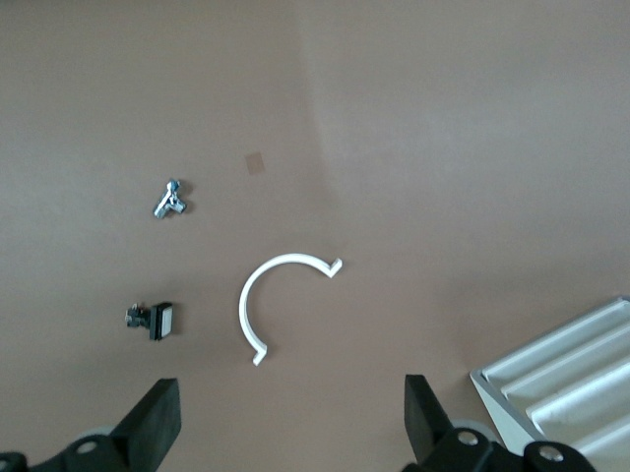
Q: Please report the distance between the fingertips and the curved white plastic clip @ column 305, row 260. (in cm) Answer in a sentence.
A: The curved white plastic clip @ column 305, row 260 lies roughly 39.8 centimetres from the fingertips.
